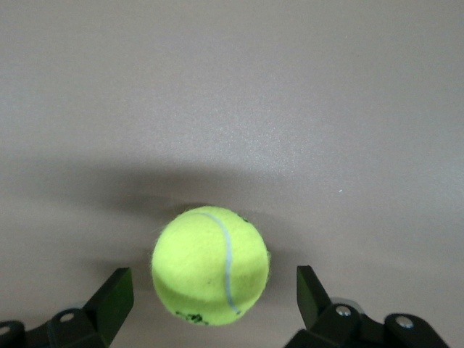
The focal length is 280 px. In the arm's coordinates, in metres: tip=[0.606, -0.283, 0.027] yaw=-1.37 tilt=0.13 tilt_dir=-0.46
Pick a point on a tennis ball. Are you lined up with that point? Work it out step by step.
Tennis ball: at (212, 257)
Going straight down, the gripper lands at: (215, 277)
Gap right in the picture ≈ -0.002 m
Gap up in the picture ≈ 0.019 m
Picture right, in the arm's axes = (cos(yaw), sin(yaw)) = (cos(-1.37), sin(-1.37)) = (0.199, -0.980)
Picture up, in the arm's axes = (-sin(yaw), cos(yaw)) = (0.980, 0.199)
Move = gap right × picture right + gap up × picture up = -0.002 × (0.199, -0.980) + 0.019 × (0.980, 0.199) = (0.018, 0.006) m
New position = tip + move = (0.606, -0.283) + (0.018, 0.006) = (0.624, -0.277) m
Distance to move = √(0.018² + 0.006²) = 0.019 m
Lined up (within 0.02 m)? 0.019 < 0.02, so yes
